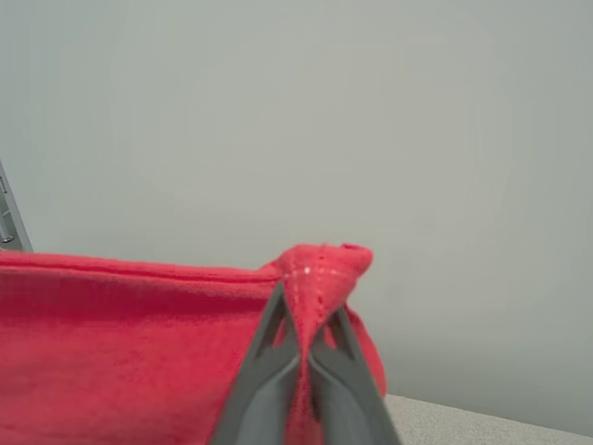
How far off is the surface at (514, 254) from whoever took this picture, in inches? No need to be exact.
about 20 inches
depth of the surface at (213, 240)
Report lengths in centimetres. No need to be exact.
about 65 centimetres
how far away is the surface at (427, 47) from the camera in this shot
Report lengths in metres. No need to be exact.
about 0.44 metres
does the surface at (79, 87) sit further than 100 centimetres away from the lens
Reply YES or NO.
NO
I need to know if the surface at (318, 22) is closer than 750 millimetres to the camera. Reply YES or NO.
YES
